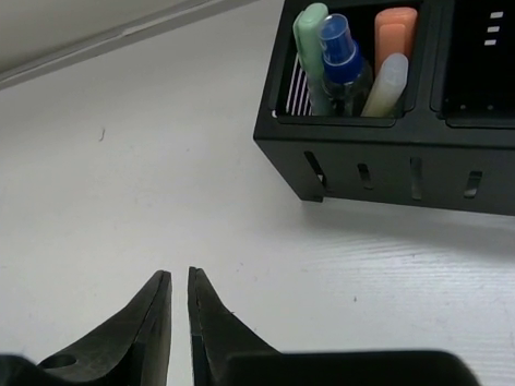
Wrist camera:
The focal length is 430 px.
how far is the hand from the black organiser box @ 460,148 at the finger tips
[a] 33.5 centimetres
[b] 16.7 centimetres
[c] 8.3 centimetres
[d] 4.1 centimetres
b
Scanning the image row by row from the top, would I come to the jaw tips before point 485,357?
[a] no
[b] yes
b
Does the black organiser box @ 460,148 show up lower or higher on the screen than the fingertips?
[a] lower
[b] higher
b
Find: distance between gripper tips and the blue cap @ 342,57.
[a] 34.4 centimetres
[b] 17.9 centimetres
b
